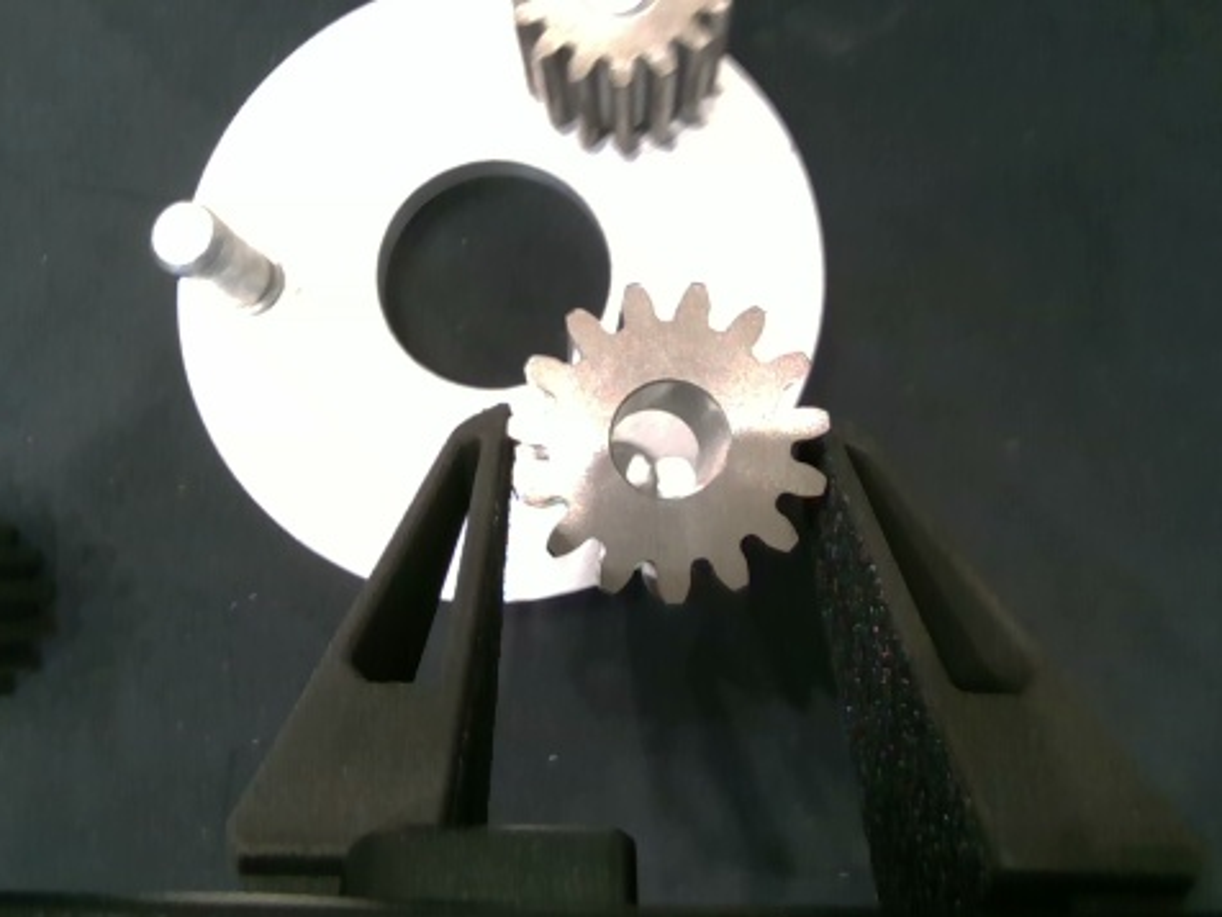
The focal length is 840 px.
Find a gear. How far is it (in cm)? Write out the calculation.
Pixel: (594, 437)
Edges: (670, 322), (670, 599)
Size in pixels = 599 − 322 = 277 px
Physical size ≈ 3.5 cm
Depth = focal length × physical size ÷ size in pixels = 840 × 3.5 ÷ 277 = 10.6 cm
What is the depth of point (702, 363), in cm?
10.7
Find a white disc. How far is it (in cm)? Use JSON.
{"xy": [394, 106], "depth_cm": 18.4}
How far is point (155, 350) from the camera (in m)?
0.18
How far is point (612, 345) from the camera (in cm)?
10.8
